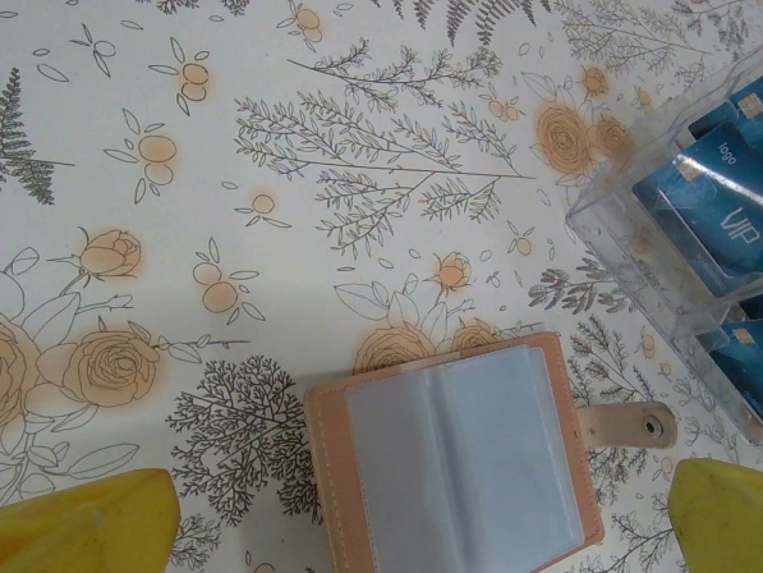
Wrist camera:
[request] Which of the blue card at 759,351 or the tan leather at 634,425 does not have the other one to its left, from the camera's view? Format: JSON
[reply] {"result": "the tan leather"}
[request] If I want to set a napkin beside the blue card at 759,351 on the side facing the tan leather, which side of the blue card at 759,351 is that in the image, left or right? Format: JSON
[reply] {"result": "left"}
